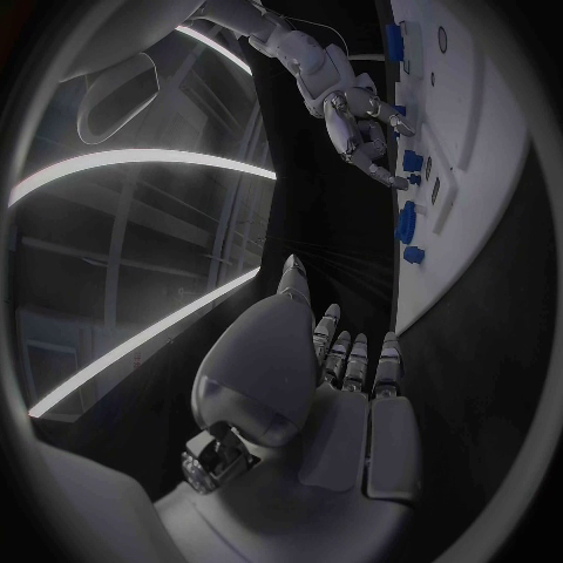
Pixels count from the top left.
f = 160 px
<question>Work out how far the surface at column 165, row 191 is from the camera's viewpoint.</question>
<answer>Roughly 1.617 m.</answer>
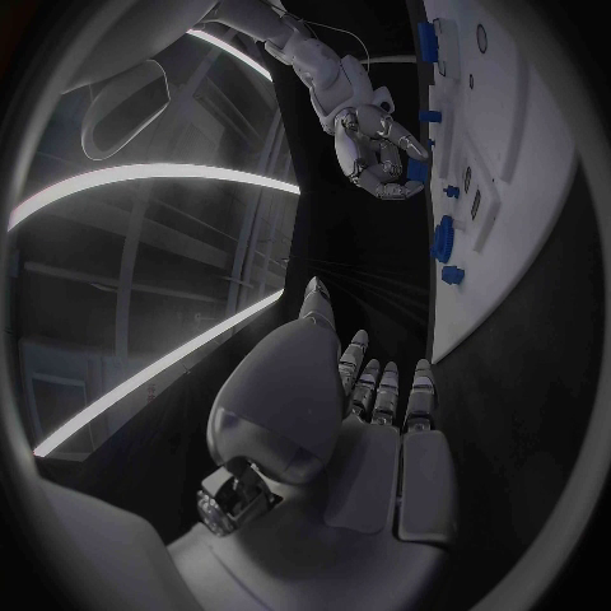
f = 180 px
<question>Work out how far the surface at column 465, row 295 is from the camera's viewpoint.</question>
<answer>Roughly 0.114 m.</answer>
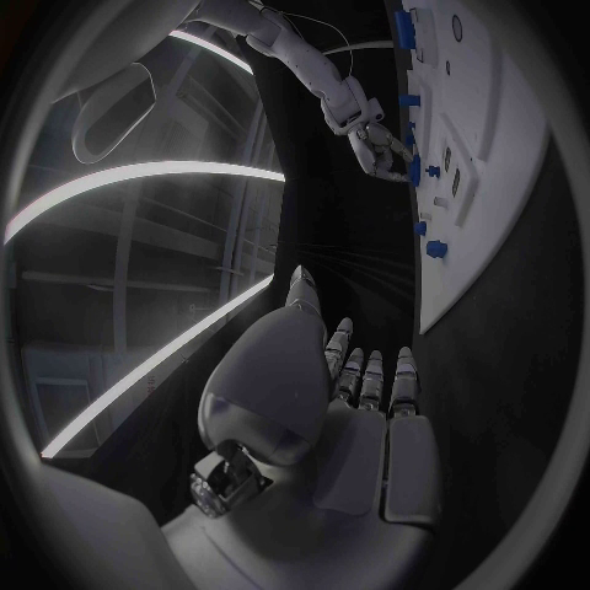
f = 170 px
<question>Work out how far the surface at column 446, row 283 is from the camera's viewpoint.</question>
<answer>Roughly 0.122 m.</answer>
